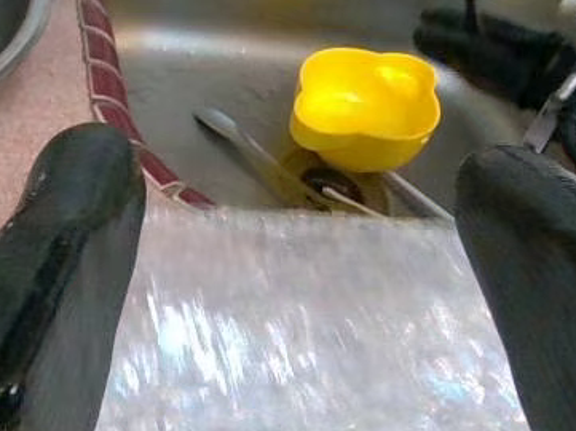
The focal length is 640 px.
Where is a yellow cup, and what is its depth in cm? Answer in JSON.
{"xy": [367, 106], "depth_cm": 47.7}
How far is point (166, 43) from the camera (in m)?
0.481
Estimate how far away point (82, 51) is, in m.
0.224
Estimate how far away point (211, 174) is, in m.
0.430
